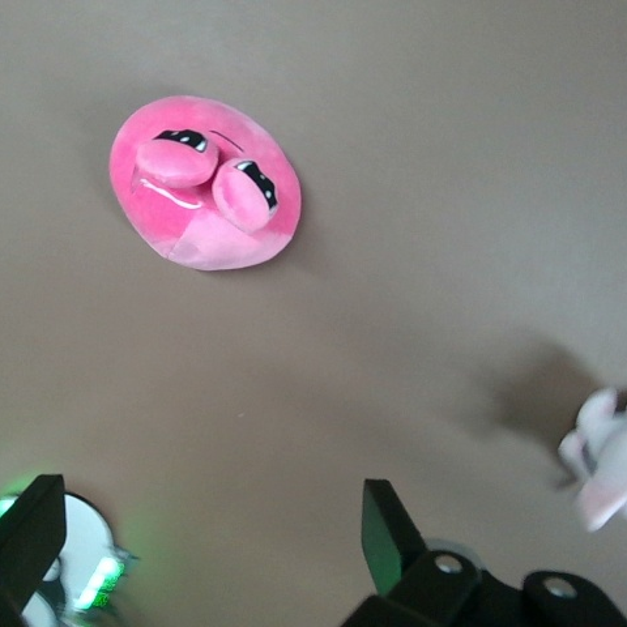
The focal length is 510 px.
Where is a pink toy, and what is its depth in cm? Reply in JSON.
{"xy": [207, 188], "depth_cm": 40.6}
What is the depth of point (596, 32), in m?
0.478
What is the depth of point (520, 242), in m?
0.538
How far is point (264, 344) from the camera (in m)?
0.596
